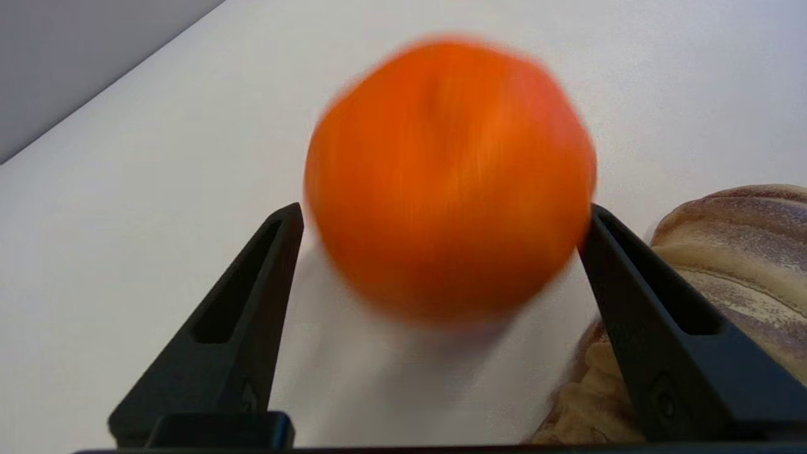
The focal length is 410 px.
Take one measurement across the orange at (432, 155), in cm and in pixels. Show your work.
Actual size ≈ 6.3 cm
Edges: (370, 72), (535, 295)
Size in the image = √((535 − 370)² + (295 − 72)²) = 277 px
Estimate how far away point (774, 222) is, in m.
0.11
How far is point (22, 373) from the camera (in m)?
0.14
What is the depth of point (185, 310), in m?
0.14
